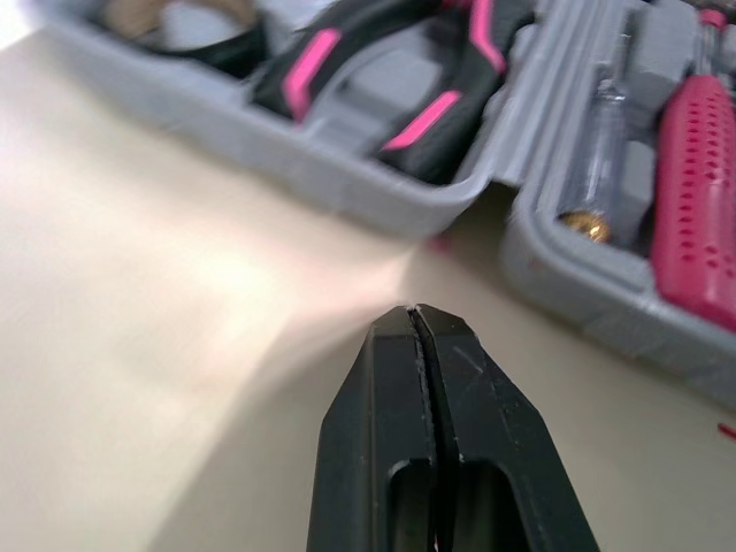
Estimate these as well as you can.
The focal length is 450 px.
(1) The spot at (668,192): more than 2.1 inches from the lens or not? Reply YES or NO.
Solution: YES
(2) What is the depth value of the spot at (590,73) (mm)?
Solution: roughly 128 millimeters
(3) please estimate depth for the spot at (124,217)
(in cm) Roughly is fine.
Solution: roughly 11 centimeters
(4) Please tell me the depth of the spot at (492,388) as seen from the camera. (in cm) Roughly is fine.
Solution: roughly 7 centimeters
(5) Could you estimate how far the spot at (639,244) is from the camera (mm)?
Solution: roughly 116 millimeters
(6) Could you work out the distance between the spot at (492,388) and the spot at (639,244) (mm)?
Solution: roughly 76 millimeters
